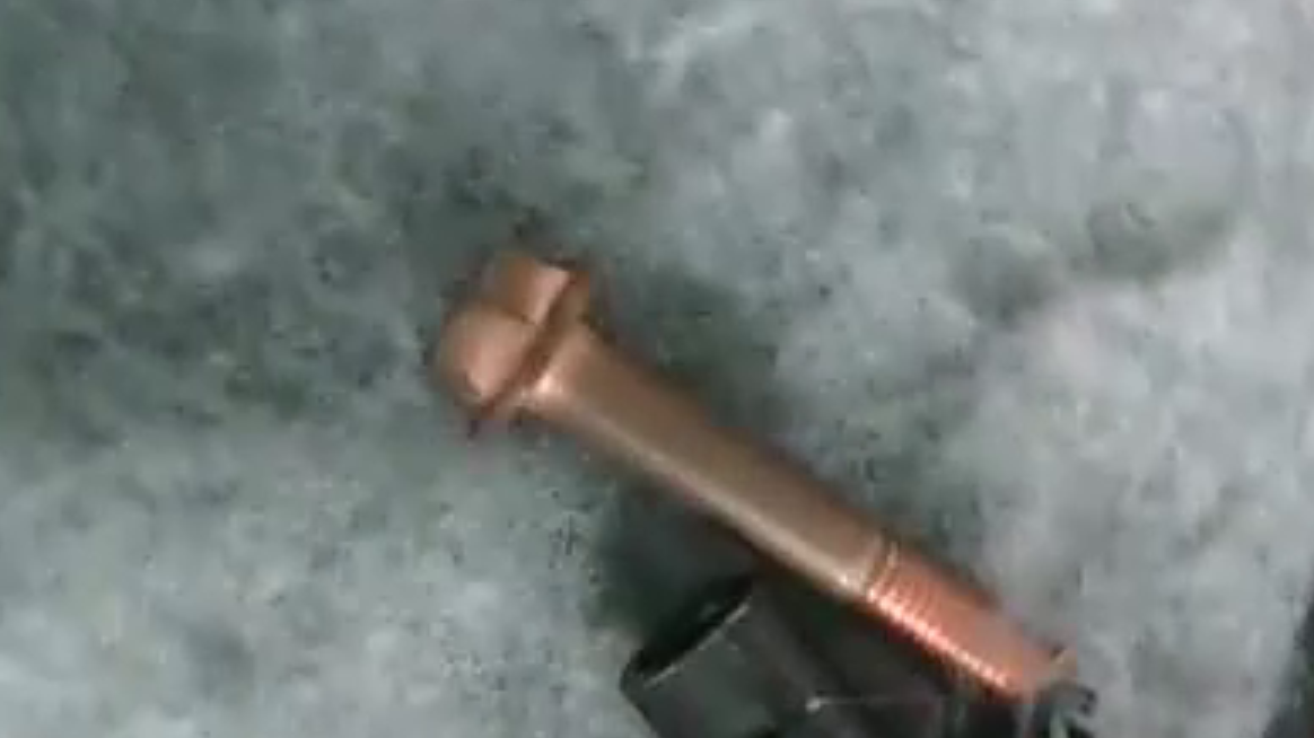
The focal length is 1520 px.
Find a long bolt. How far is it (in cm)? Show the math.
Location: (743, 492)
Endpoints: (459, 306), (984, 589)
Span in the image = sqrt((984 - 459)**2 + (589 - 306)**2) = 596 px
Actual span ~ 5.8 cm
Distance = focal length * actual span / span in the image = 1520 * 5.8 / 596 = 14.8 cm
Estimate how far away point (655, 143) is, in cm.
14.8
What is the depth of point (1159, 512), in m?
0.163
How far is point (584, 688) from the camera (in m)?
0.152
